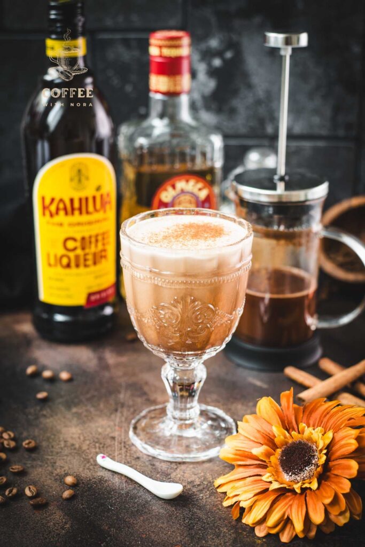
Find the distance between the stemmed glass and the camera.
=> 26.2 inches.
Is the clear glass liquor bottle further away from the camera than the creamy coffee drink? True or false?
=> True.
Can you tell how far the metal plunger rod seen at [286, 54] is from the camera?
=> 29.8 inches.
At what distance from the camera does the white ceramic spoon appear?
=> 25.9 inches.
Which object has the greater depth, point [162, 201] or point [183, 390]?
=> Point [162, 201].
Work out how far the creamy coffee drink seen at [185, 280] is from the metal plunger rod seen at [286, 54].
=> 8.1 inches.
